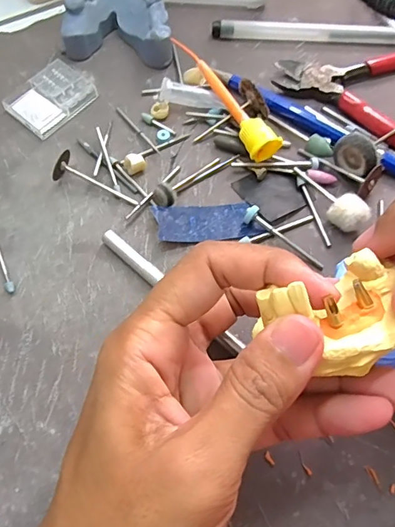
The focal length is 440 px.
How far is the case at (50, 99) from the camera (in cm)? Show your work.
Edge pixels: (19, 122), (85, 71)
Real size ≈ 4.8 cm
Apparent size = √((85 - 19)² + (122 - 71)²) = 83 px
Distance from the camera = focal length · real size / apparent size = 440 · 4.8 / 83 = 25.4 cm
